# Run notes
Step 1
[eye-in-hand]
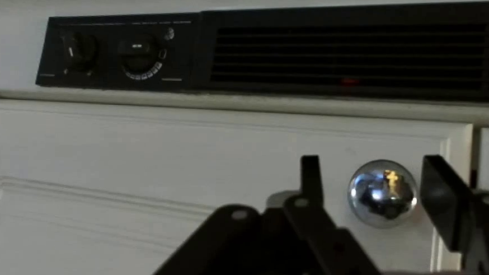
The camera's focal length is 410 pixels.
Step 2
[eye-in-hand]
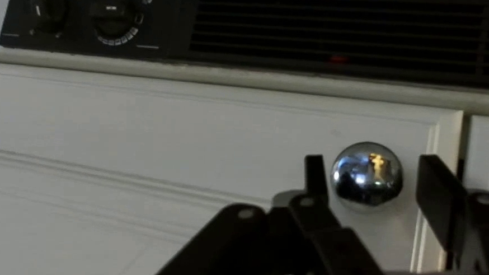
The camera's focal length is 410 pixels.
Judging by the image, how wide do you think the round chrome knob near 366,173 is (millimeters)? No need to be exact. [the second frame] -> About 31 mm
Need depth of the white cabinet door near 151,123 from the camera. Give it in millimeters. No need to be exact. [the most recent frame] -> About 236 mm
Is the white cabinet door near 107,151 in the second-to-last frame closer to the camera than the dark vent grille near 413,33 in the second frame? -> No
